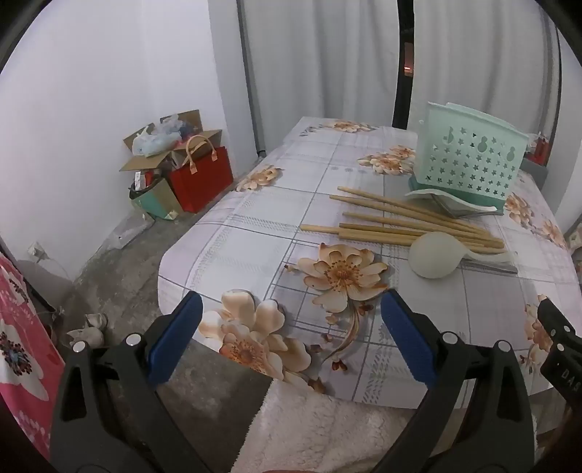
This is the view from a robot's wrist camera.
What's the distance to the red bag located at (x=202, y=178) from the camera position? Answer in inches. Roughly is fine. Don't use digits. -> Forty-four inches
For the log: distance between the red bag located at (x=202, y=178) and the point at (x=110, y=275)? Answer in inches. Roughly is fine. Don't use digits. -> Twenty-nine inches
For this image, determine the depth of the point at (x=110, y=275). Answer in inches. Roughly is fine. Don't use digits. -> Thirty-three inches
How far off is the point at (x=171, y=222) from the point at (x=376, y=118)? Answer in inches. Roughly is fine. Don't use digits. -> Fifty-one inches
How far would I have to move to get from the point at (x=252, y=282) to the point at (x=220, y=390) in a straight line? Answer in inches. Roughly is fine. Don't use digits. -> Twenty-one inches
Not the pixel distance, the real one: how far is the point at (x=298, y=319) from the point at (x=205, y=154)? Answer in inches. Roughly is fine. Don't use digits. -> Forty-four inches
Would you say the point at (x=298, y=319) is behind the point at (x=376, y=118), depth-wise, from the camera's view? Reply YES or NO. -> NO
Looking at this photo, what's the depth of the point at (x=171, y=222)? Answer in inches. Roughly is fine. Don't use digits. -> Forty-three inches
